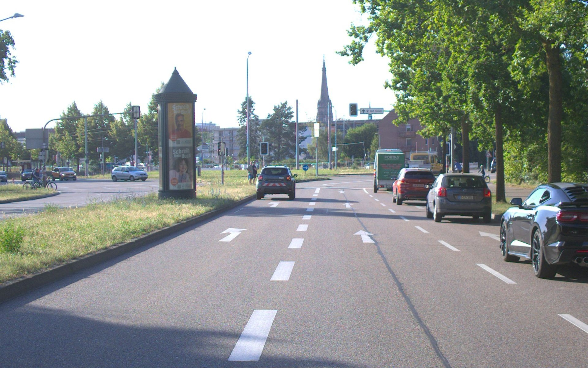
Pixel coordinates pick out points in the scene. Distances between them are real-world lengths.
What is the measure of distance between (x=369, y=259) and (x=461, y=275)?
279cm

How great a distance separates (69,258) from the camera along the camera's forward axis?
14974 mm

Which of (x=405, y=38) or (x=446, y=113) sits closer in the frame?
(x=405, y=38)

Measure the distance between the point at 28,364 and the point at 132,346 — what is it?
1120 millimetres

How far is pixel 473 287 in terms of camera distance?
13.7 meters

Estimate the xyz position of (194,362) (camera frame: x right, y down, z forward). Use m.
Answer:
(-0.77, 1.43, 8.28)

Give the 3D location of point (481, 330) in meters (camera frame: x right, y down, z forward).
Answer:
(1.83, 1.44, 10.13)

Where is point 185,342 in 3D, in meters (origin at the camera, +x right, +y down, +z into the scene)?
(-0.94, 1.42, 9.30)

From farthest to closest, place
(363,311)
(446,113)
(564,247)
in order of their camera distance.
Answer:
(446,113) → (564,247) → (363,311)

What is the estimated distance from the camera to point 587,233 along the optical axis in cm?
1334

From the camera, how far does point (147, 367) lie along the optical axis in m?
8.14

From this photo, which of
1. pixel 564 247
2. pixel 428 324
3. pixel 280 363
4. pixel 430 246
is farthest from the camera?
pixel 430 246

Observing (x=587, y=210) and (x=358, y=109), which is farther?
(x=358, y=109)

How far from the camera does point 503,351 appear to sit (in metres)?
8.81

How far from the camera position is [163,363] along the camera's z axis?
8.31 metres

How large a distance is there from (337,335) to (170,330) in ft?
5.24

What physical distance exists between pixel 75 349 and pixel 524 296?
6.15m

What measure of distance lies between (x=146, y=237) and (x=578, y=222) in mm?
9896

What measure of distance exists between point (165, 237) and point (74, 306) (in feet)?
35.0

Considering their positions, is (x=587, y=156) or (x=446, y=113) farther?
(x=446, y=113)

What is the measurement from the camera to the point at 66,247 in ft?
54.9

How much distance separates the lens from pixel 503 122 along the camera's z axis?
44409 mm

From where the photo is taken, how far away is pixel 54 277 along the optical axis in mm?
13643
